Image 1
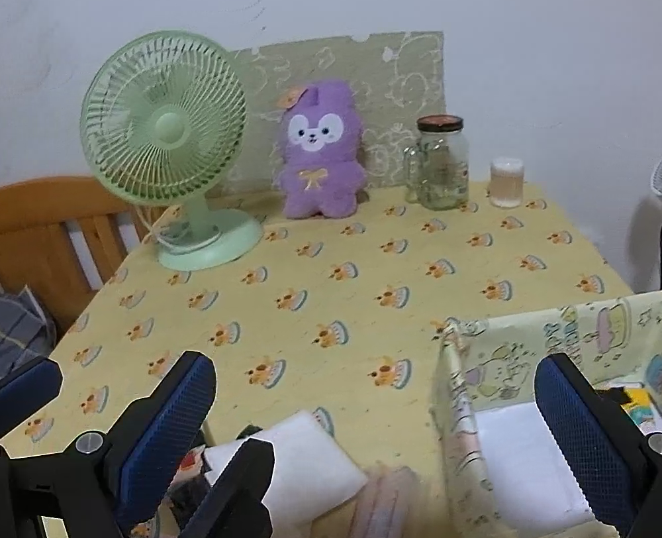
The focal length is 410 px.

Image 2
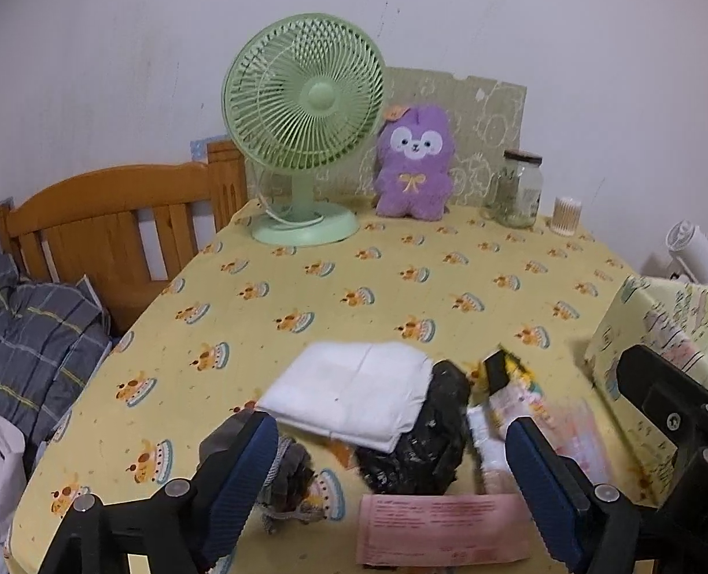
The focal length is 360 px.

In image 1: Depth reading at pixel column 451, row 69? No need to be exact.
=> 61 centimeters.
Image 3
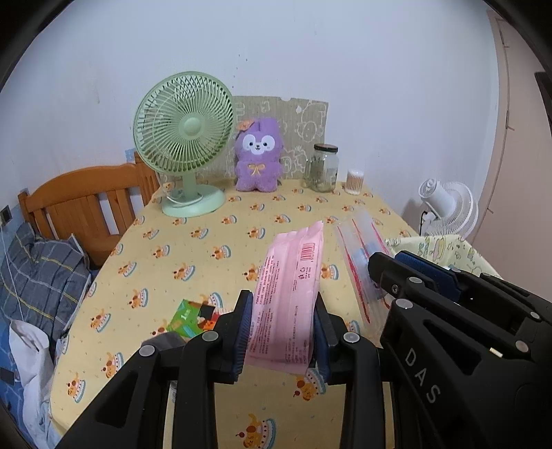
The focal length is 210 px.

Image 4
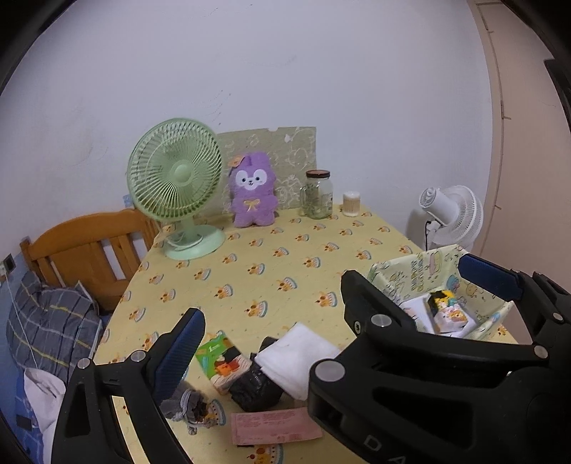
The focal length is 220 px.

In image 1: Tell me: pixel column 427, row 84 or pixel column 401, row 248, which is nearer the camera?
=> Pixel column 401, row 248.
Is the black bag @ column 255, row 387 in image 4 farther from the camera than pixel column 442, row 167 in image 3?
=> No.
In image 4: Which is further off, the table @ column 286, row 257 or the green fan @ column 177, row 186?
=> The table.
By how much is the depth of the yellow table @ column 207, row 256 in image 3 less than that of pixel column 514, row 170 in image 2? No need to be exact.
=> 20 centimeters.
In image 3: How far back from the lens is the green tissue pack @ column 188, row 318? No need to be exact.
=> 22 centimeters.
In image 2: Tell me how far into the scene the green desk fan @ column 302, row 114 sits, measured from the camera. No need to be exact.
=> 38 centimeters.
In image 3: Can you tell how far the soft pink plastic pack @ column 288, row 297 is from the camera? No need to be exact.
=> 11 centimeters.
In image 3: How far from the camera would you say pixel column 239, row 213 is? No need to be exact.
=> 48 centimeters.
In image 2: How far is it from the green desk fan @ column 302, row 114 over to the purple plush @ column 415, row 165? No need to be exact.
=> 26 centimeters.
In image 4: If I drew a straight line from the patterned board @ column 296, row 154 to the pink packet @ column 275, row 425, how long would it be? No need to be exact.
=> 69 centimeters.
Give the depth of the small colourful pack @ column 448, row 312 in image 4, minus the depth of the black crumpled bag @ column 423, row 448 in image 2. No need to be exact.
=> 8 centimeters.
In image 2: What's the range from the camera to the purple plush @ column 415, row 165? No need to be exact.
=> 58 centimeters.
